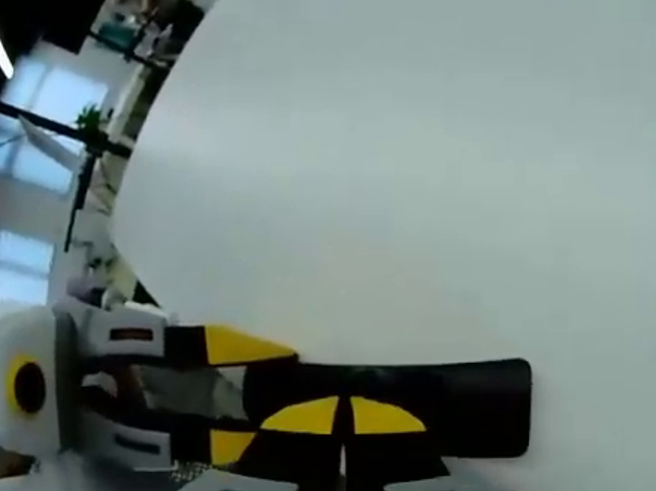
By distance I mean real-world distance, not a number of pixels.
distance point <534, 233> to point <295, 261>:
13 centimeters
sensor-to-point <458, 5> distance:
15 centimeters
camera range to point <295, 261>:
19 centimeters
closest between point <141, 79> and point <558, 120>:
point <558, 120>
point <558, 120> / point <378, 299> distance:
12 centimeters
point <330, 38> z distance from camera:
23 centimeters
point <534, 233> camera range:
11 centimeters
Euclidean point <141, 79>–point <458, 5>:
216 centimeters
